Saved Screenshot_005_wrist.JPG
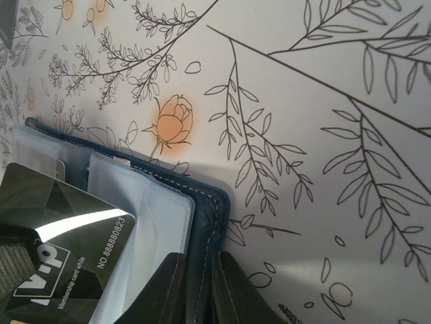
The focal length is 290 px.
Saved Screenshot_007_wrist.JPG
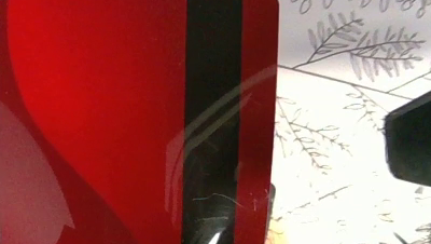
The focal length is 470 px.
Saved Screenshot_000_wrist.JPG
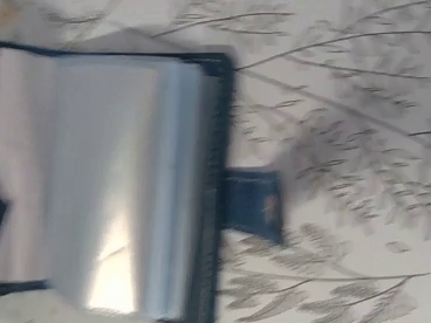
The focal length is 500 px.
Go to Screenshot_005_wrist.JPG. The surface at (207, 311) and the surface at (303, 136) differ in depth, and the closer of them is the surface at (303, 136).
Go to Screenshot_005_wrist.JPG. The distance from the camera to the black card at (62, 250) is 0.117 m.
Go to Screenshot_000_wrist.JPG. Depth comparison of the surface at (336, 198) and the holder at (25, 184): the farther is the holder at (25, 184).
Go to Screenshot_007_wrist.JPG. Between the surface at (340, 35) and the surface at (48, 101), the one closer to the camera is the surface at (48, 101).
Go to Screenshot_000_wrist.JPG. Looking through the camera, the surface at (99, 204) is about 0.192 m away.
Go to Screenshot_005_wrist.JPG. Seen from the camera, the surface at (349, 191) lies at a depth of 0.072 m.
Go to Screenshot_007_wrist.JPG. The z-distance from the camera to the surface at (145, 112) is 0.087 m.
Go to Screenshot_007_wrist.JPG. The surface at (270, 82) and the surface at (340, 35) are 0.100 m apart.
